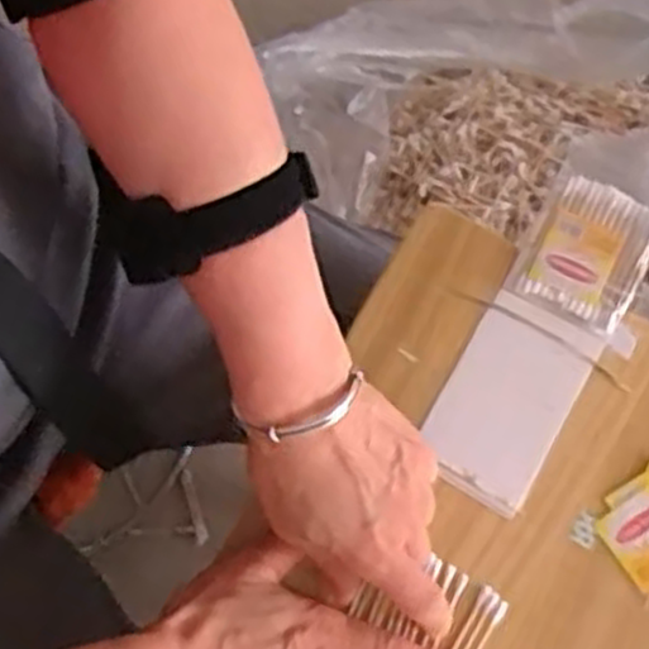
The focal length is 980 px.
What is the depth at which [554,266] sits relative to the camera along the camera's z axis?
1.669ft

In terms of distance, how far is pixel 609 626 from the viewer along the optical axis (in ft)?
1.579

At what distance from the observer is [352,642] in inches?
17.91

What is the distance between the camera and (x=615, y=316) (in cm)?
50.2

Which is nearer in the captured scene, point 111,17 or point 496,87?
point 111,17

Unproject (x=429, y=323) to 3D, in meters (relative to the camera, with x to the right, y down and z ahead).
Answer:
(0.054, -0.001, 0.508)

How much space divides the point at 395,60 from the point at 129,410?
0.531 meters

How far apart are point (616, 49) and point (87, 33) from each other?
709mm

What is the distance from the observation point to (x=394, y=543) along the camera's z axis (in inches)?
16.99

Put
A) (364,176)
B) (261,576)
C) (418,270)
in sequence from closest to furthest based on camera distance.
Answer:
(261,576)
(418,270)
(364,176)

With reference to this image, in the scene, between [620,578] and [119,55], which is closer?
[119,55]

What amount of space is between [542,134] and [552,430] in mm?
491

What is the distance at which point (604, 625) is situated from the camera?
481 mm

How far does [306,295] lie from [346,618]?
0.526ft

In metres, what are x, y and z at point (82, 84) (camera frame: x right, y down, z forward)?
(-0.092, -0.091, 0.370)

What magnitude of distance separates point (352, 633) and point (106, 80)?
0.885 feet

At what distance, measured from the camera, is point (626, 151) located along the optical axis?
0.530 meters

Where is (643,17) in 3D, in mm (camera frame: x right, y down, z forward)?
(284, -274, 881)

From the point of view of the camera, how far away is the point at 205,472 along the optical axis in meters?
0.937

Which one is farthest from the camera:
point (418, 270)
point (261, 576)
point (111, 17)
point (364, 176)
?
point (364, 176)

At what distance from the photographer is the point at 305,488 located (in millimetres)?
422

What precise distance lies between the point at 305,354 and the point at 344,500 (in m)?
0.067

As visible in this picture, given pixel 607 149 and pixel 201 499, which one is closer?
pixel 607 149
